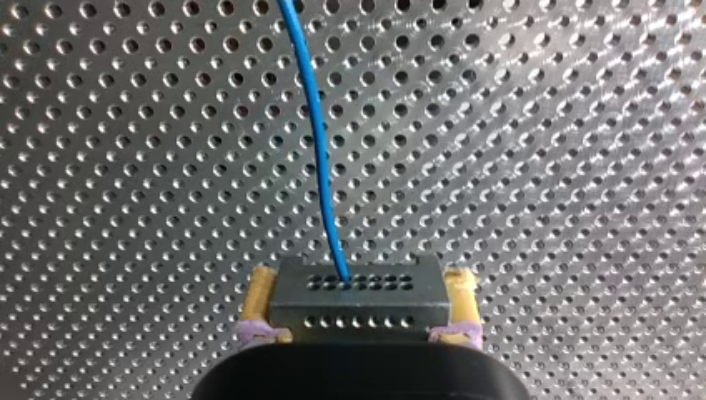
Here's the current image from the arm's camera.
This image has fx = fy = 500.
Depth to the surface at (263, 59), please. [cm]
29.8 centimeters

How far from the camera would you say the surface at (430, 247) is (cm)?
36.1 centimeters

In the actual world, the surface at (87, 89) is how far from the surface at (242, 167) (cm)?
10.4 centimeters

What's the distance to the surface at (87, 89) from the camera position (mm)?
310 millimeters

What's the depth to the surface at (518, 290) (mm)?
377 millimeters

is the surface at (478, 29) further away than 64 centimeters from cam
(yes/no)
no

